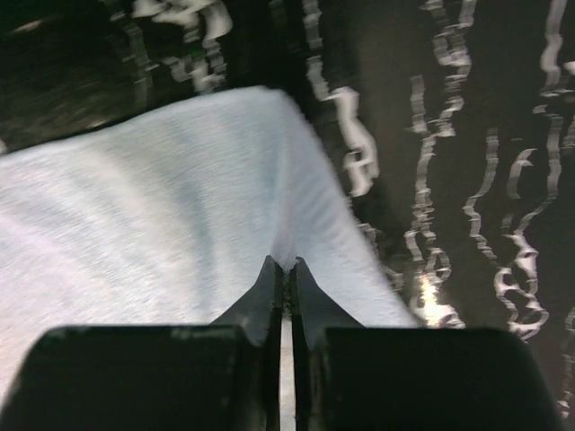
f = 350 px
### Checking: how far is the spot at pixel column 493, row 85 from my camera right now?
6.0 in from the camera.

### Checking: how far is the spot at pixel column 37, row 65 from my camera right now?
5.0 in from the camera.

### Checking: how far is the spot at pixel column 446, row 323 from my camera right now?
9.1 in from the camera.

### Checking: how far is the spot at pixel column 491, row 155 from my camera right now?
6.7 in from the camera.

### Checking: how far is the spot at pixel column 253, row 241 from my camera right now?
7.0 in from the camera.

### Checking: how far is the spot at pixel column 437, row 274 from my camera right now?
8.1 in from the camera.

